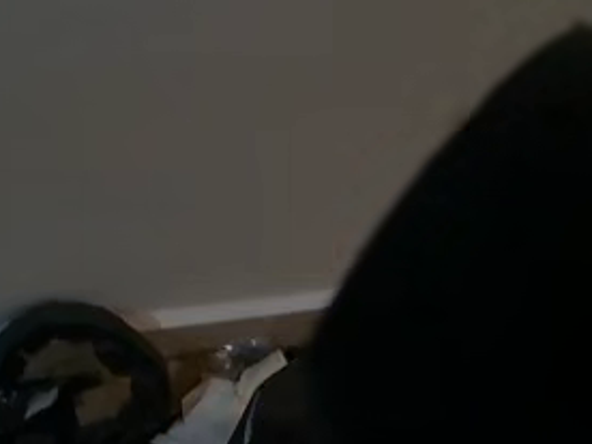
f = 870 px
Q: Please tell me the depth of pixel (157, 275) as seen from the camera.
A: Somewhere near 0.573 m.
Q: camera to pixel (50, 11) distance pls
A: Roughly 0.349 m from the viewpoint.
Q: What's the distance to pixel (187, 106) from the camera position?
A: 0.416 m, roughly.
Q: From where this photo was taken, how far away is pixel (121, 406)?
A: 0.645 m from the camera.
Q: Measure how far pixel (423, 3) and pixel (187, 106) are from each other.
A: It comes to 0.121 m.
